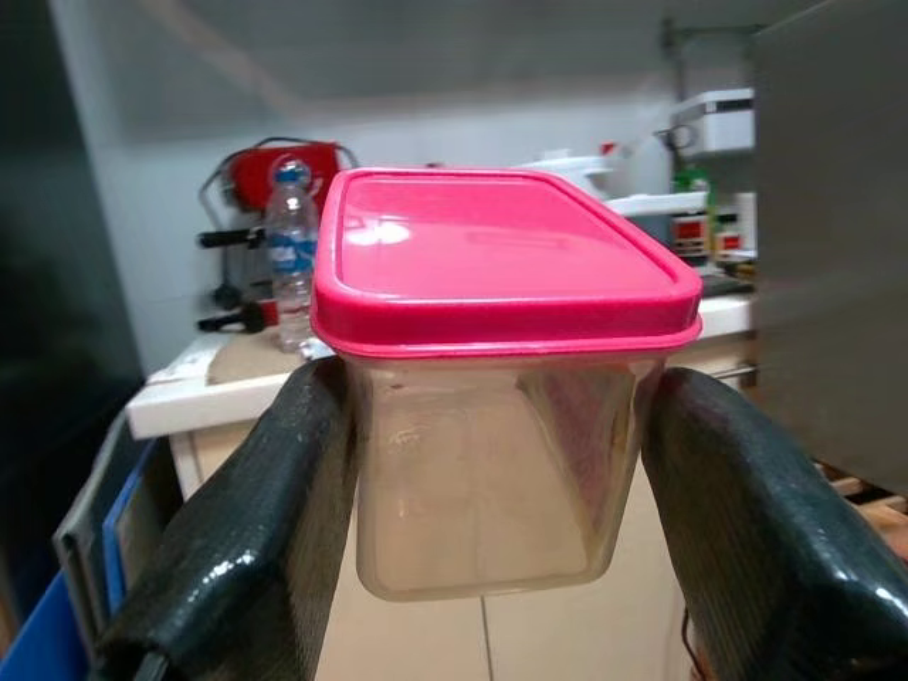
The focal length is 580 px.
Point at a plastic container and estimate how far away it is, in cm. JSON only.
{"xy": [505, 319], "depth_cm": 8.2}
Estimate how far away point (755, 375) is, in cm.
76.6
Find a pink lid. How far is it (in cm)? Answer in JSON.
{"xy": [443, 263], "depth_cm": 9.6}
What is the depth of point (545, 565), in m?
0.120
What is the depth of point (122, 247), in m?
0.999
